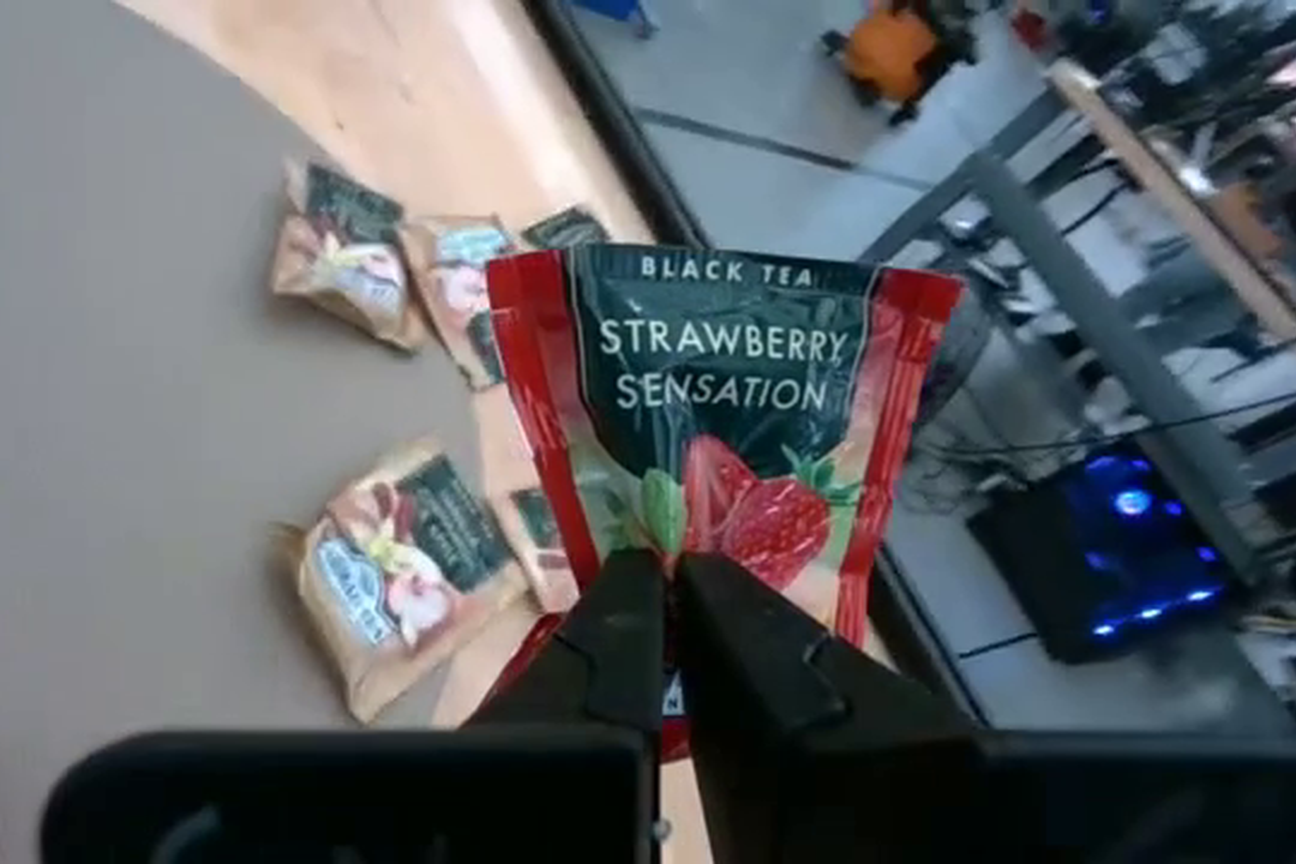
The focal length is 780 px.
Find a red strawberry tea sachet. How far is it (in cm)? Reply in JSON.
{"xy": [716, 370], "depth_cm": 11.3}
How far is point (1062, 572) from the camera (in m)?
2.04
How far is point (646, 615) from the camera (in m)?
0.08
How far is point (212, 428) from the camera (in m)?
0.24
